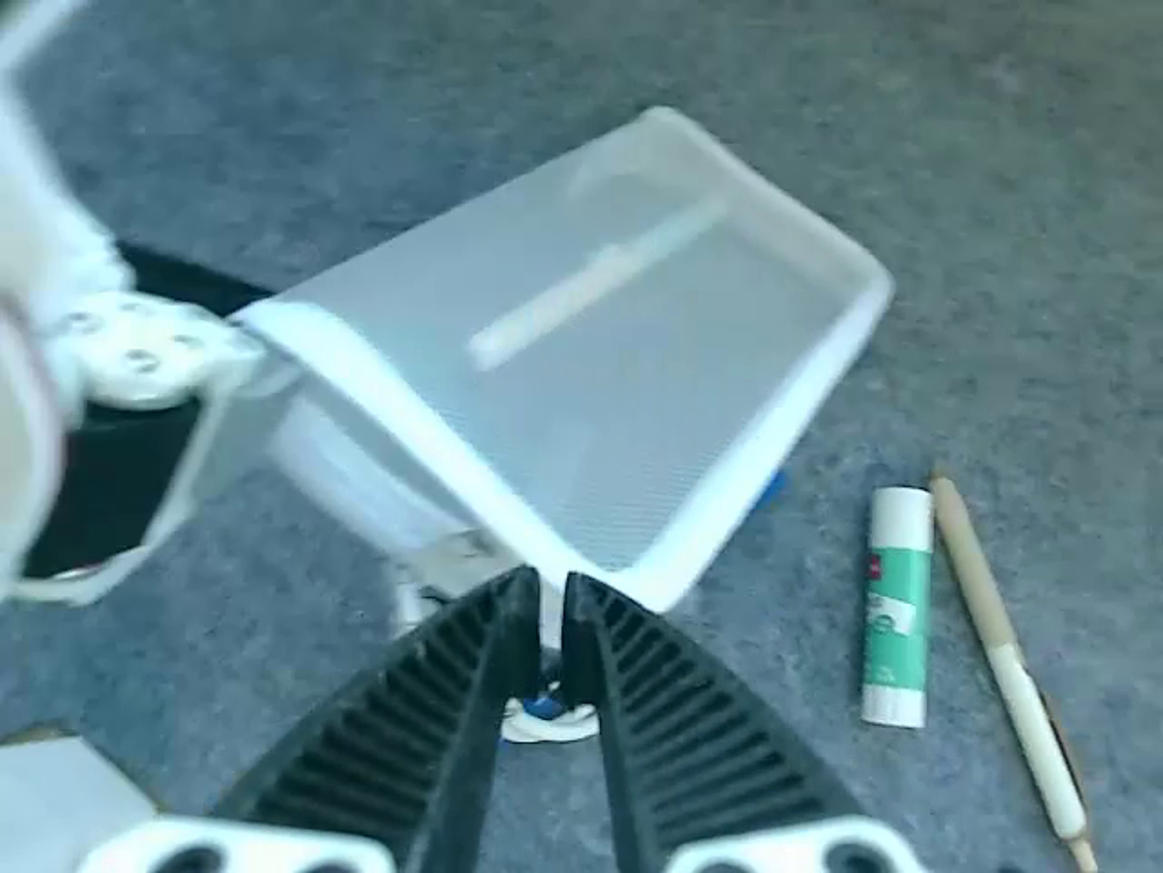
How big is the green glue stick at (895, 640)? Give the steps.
True span: about 7.9 cm
Opposite edges: (892, 724), (902, 488)
Span in the image = sqrt((902 - 892)^2 + (724 - 488)^2) = 236 px
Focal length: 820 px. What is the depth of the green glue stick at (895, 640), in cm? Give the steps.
Depth = focal length * true span / span in the image = 820 * 7.9 / 236 = 27.4 cm
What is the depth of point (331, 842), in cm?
7.6
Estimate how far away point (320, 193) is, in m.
0.35
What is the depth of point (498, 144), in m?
0.35
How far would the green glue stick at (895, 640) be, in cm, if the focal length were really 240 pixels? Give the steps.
Depth = focal length * true span / span in the image = 240 * 7.9 / 236 = 8.0 cm
